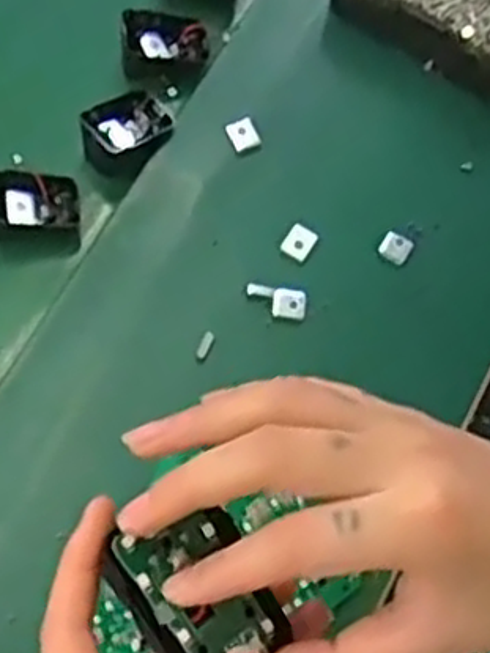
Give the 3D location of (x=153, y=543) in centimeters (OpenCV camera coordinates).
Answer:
(-2.9, 7.0, 32.8)

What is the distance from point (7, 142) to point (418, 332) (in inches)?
13.85

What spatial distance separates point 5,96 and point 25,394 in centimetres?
28.0

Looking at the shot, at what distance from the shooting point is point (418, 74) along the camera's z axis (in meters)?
0.850

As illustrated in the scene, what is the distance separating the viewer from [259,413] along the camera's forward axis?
12.65 inches

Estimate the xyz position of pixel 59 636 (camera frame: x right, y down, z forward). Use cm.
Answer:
(-5.8, 9.7, 31.6)

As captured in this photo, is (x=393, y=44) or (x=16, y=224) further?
(x=393, y=44)

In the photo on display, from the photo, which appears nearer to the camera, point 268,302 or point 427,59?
point 268,302

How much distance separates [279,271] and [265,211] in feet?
0.163

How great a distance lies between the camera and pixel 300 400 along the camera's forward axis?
0.324m

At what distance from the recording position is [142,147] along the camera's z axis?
2.624 ft

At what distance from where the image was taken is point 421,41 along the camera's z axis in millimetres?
849

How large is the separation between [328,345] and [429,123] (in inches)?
8.03

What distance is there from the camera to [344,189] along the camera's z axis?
794 mm

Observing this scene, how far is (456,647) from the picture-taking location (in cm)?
32.0

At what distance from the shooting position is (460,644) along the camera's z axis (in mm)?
321

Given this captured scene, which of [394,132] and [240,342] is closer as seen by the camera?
[240,342]

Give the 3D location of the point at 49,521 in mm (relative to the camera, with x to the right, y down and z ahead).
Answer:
(-132, 132, 686)

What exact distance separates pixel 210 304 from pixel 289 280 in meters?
0.062

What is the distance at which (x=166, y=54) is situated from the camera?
82.3cm

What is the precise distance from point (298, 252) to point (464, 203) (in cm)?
13.5
